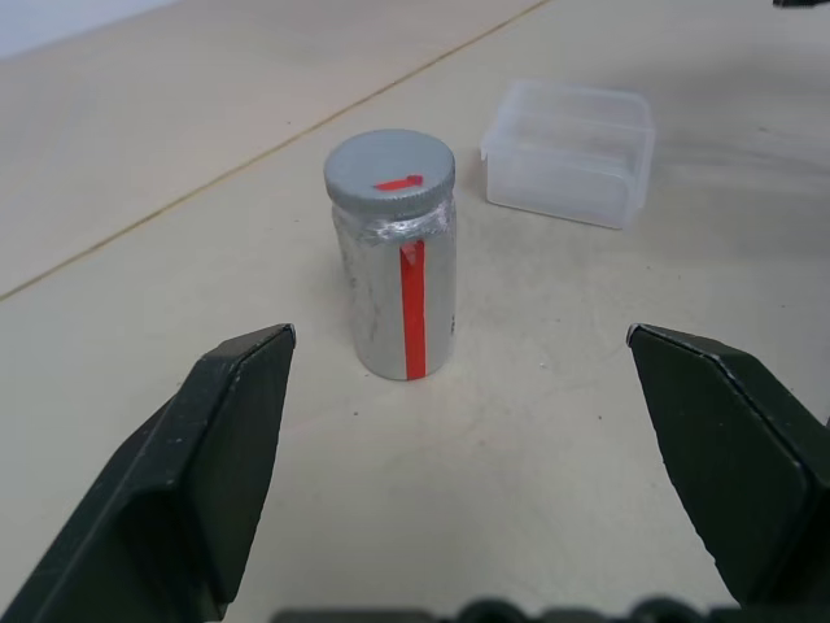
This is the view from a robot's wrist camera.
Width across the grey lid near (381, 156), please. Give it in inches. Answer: about 1.9 in
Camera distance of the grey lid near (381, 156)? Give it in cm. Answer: about 19.3 cm
